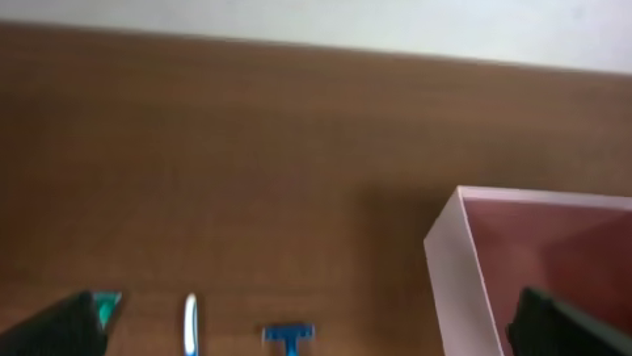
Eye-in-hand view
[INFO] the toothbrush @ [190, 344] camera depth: 33.9 cm
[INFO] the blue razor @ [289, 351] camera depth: 34.0 cm
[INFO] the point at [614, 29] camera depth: 61.6 cm
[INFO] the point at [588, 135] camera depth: 57.3 cm
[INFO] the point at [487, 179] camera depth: 50.2 cm
